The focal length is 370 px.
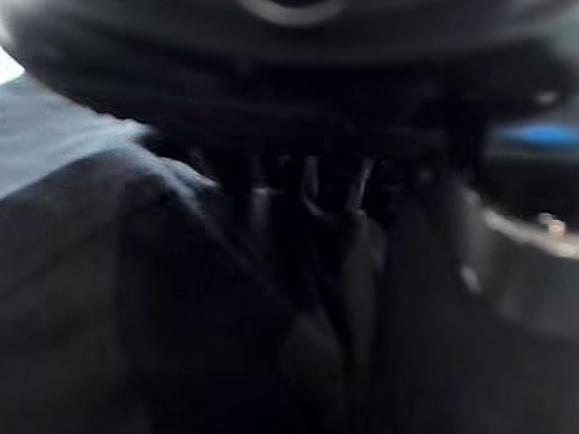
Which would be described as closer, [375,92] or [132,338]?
[375,92]

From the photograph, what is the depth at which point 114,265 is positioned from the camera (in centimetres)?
7.3

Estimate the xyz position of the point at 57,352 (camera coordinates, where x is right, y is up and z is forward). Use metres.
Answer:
(-0.039, -0.023, 0.063)

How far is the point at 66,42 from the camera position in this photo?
47mm

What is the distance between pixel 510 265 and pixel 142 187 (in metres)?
0.071

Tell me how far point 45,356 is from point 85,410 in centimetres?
1.2

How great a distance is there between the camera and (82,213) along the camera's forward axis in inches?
3.08

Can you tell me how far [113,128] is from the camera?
0.296 ft

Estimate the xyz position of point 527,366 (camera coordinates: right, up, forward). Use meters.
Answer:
(0.026, -0.016, 0.040)

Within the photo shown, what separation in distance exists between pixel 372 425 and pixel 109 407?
4.0cm

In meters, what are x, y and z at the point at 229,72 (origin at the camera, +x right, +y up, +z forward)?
(-0.007, 0.018, 0.046)

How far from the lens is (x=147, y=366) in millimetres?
63

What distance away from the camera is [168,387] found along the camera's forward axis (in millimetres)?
61

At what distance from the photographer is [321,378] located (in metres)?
0.062

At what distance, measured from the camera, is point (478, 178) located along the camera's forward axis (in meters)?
0.046

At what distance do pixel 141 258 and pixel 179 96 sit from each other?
37 mm

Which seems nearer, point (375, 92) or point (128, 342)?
point (375, 92)

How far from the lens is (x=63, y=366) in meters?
0.062

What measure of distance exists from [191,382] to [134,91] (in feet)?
0.150

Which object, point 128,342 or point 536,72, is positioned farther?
point 128,342
